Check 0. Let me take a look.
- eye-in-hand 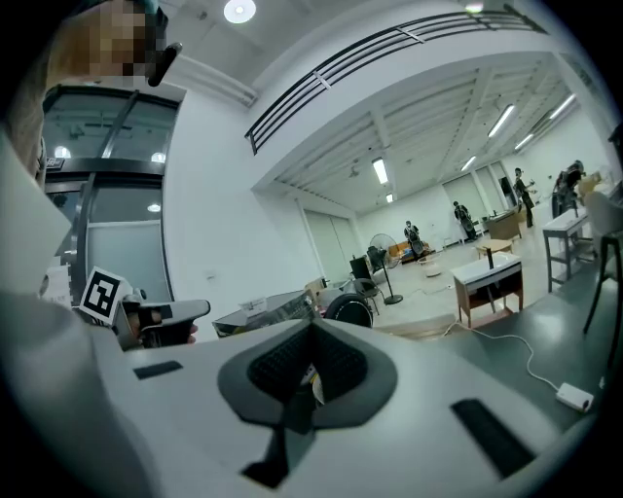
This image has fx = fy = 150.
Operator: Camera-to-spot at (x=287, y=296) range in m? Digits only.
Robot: 1.05
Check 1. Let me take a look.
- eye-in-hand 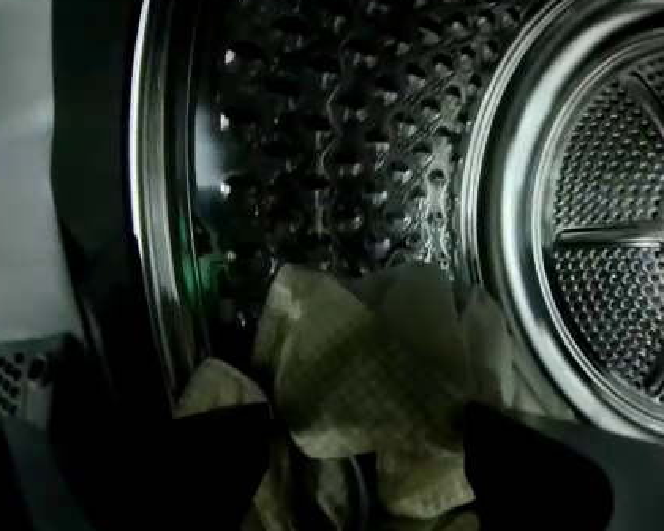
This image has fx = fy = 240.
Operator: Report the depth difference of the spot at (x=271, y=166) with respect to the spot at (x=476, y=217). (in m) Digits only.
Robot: -0.09
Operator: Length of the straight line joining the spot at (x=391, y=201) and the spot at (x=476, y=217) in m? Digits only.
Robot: 0.13
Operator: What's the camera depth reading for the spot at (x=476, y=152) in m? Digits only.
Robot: 0.26
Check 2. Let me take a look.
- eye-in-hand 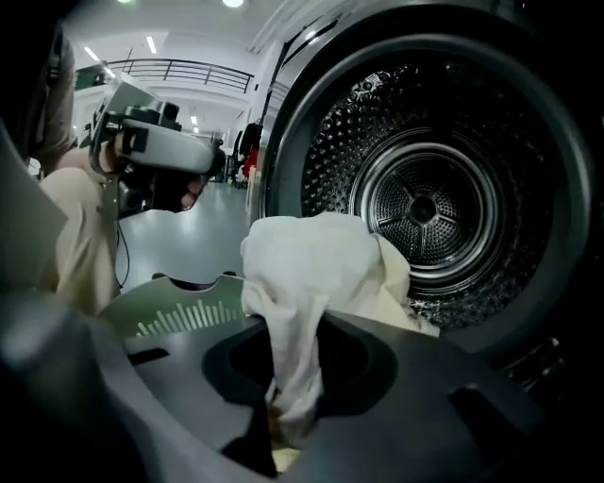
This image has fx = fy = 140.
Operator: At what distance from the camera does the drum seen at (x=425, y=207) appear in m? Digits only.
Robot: 0.41
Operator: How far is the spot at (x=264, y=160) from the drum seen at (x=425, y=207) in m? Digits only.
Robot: 0.54
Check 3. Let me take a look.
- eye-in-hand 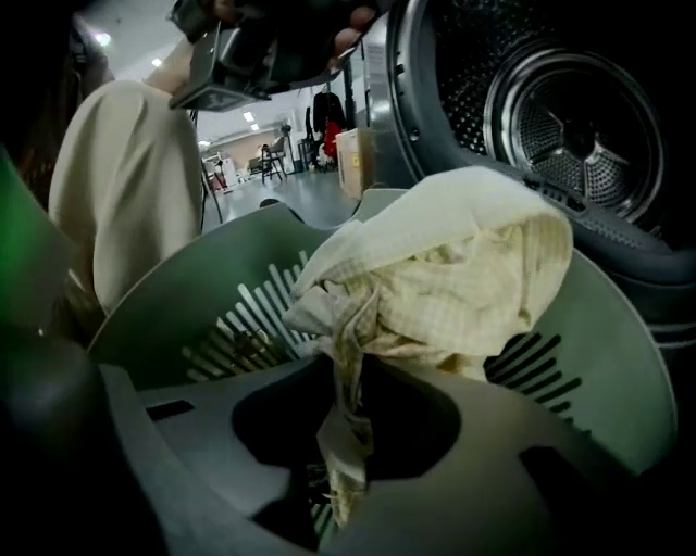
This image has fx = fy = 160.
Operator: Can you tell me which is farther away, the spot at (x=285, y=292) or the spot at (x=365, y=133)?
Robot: spot at (x=365, y=133)
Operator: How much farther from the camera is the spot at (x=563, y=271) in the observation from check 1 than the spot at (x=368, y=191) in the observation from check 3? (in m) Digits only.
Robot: 0.04
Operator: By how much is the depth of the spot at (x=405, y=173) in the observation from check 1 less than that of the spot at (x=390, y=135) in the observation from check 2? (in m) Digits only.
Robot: 0.18
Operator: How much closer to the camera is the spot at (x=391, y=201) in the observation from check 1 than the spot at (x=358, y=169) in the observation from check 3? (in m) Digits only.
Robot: 0.72
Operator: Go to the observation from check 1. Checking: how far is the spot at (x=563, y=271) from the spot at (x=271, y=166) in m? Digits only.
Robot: 0.33
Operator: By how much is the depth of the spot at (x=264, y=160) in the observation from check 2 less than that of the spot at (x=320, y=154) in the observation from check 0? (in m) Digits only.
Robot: 1.86
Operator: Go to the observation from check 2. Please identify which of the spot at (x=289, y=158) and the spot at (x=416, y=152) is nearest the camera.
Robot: spot at (x=289, y=158)
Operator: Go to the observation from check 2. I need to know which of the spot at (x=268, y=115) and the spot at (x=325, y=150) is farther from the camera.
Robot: spot at (x=325, y=150)
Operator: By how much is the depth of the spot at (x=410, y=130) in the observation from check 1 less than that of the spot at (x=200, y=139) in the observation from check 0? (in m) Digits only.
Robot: 1.30
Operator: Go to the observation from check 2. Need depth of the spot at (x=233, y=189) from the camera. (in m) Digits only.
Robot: 2.75
